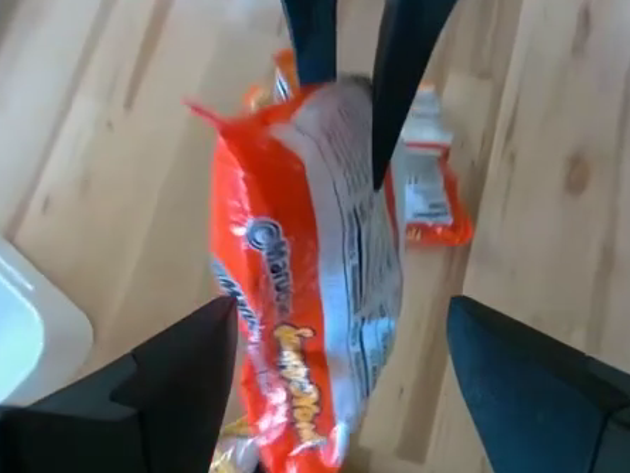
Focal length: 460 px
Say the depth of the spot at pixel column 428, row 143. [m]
Its depth is about 0.297m.

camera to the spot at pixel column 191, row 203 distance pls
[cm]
I'd estimate 32.3cm.

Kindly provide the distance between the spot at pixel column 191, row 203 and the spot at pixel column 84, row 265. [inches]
Straight line: 3.3in.

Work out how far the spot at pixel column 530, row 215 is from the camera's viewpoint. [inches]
The spot at pixel column 530, row 215 sits about 12.8in away.

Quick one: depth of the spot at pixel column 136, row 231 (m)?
Roughly 0.317m.

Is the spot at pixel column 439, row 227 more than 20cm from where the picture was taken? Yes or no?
Yes

